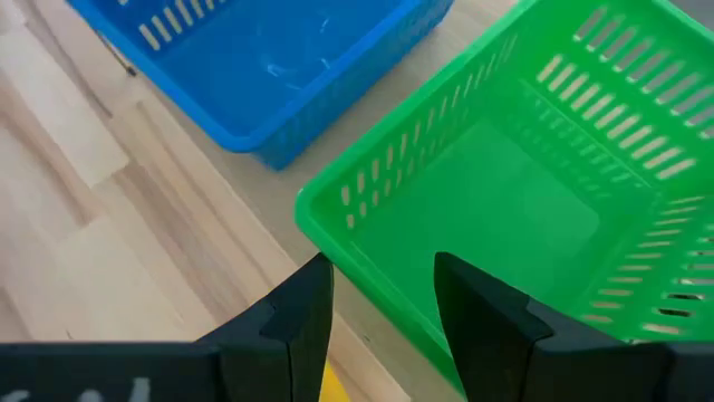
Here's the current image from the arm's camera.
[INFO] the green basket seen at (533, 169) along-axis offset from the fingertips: 15.5 cm
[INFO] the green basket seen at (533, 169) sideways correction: right: 11.6 cm
